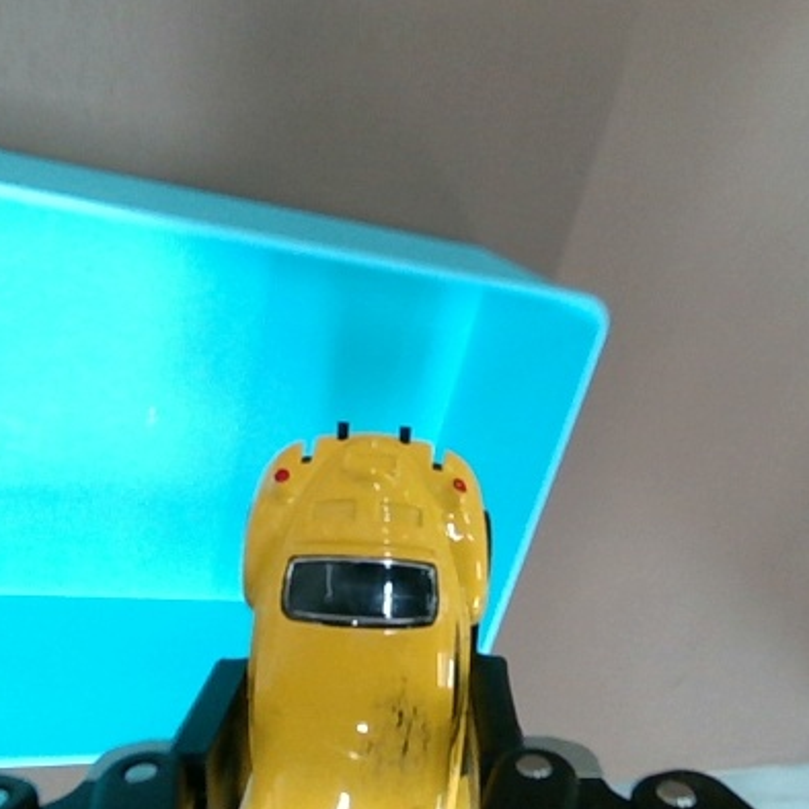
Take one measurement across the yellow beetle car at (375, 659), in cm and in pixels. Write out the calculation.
Real span: about 3.9 cm
Endpoints: (250, 656), (470, 662)
Span in pixels = sqrt((470 - 250)^2 + (662 - 656)^2) = 220 px
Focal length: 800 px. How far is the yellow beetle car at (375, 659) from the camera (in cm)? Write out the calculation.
Depth = focal length * real span / span in pixels = 800 * 3.9 / 220 = 14.2 cm
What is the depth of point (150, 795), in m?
0.110
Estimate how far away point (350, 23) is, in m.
0.339
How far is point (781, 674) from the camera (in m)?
0.632
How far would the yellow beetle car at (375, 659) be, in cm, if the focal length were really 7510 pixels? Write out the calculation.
Depth = focal length * real span / span in pixels = 7510 * 3.9 / 220 = 133.1 cm
